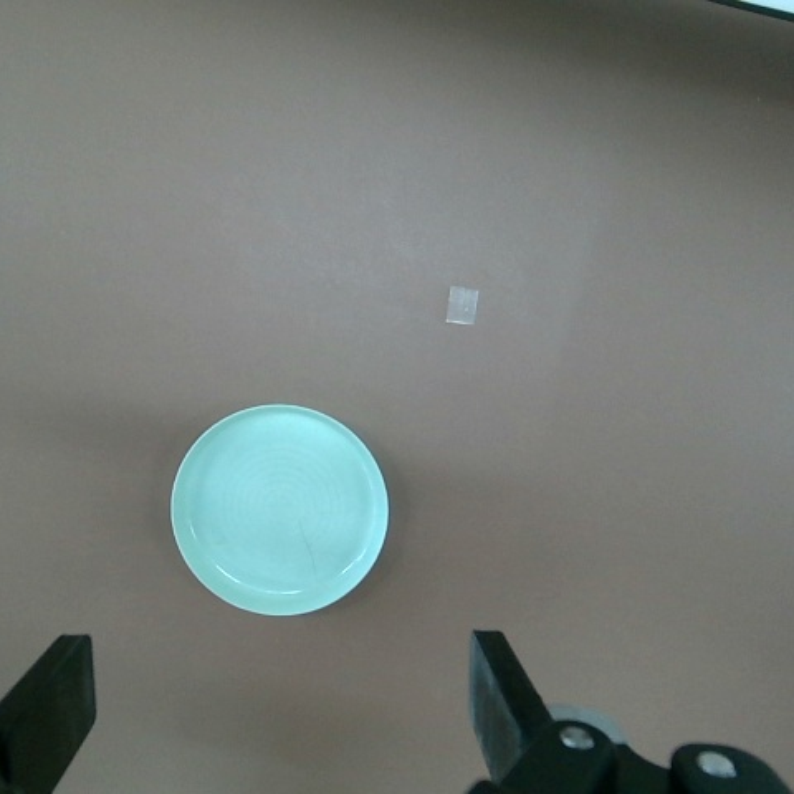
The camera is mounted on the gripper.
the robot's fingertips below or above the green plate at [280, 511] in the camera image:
below
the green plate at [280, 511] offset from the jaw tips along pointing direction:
0.391 meters
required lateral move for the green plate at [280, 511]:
left
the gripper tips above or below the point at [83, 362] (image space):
below
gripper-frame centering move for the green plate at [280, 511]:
left: 0.027 meters / down: 0.066 meters
